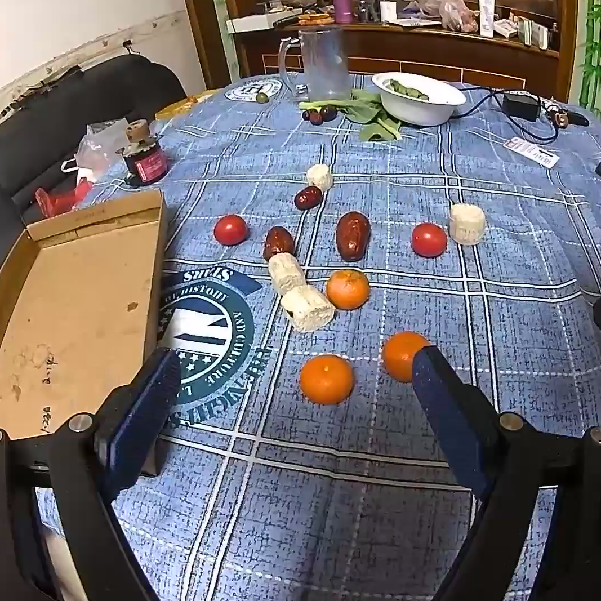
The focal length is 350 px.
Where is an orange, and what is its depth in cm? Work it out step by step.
Pixel: (326, 377)
Endpoints: (299, 379), (354, 379)
Size in pixels = 354 − 299 = 55 px
Real size ≈ 3.4 cm
Distance = focal length × real size ÷ size in pixels = 350 × 3.4 ÷ 55 = 21.6 cm
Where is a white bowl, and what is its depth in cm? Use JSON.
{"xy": [439, 112], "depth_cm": 44.7}
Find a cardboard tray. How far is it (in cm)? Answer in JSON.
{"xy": [66, 324], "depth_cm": 27.4}
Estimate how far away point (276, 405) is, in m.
0.216
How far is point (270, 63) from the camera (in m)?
1.236
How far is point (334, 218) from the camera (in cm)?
34.6
